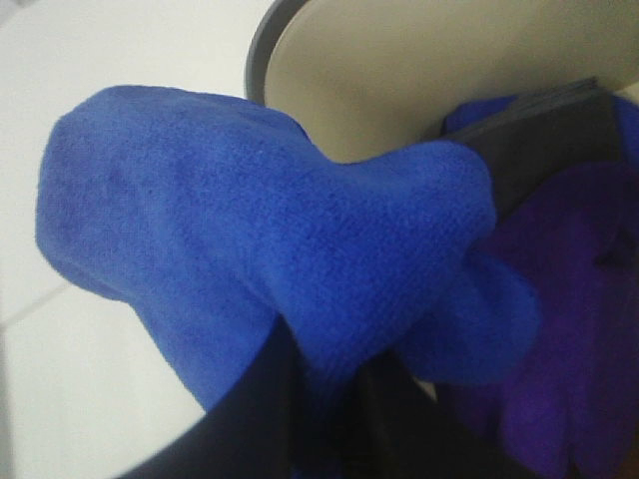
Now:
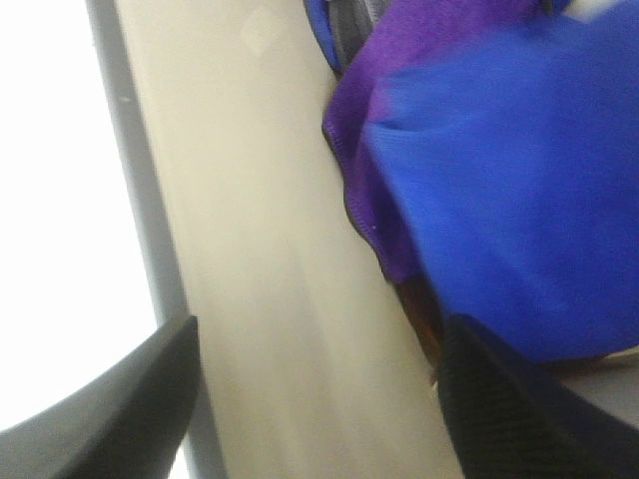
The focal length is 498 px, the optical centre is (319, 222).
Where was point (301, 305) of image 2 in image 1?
out of view
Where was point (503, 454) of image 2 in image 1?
on the gripper
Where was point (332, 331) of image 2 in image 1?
out of view
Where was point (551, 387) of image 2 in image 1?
on the gripper
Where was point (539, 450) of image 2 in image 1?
on the gripper
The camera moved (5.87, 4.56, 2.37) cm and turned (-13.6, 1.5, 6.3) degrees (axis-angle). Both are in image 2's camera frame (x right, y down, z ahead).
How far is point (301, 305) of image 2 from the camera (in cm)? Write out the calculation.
Match in image 1: out of view, so can't triangulate
Depth by eye ≈ 22.2 cm
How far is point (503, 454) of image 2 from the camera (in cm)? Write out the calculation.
Match in image 1: it moves with the camera, so can't triangulate
Depth by eye ≈ 8.8 cm
